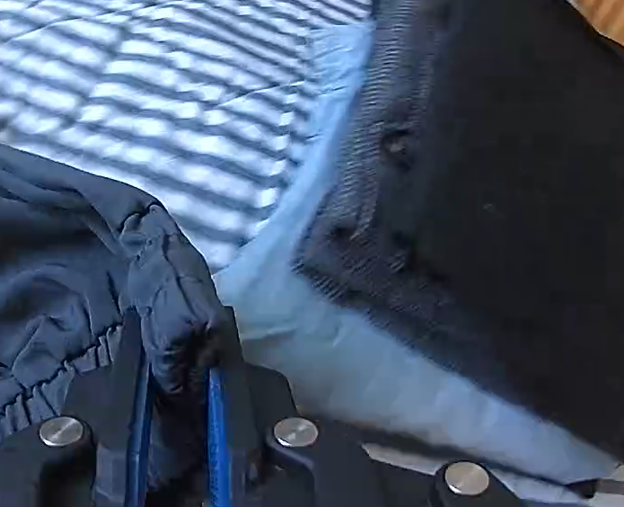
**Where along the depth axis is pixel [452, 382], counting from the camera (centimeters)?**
24.6 centimeters

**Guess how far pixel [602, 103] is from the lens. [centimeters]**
27.3 centimeters

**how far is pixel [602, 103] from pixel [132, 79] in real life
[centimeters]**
27.8 centimeters

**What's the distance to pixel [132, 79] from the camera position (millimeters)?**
310 millimeters

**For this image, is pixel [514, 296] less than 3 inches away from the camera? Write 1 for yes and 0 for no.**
0

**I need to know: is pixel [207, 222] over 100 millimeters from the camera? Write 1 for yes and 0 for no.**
1

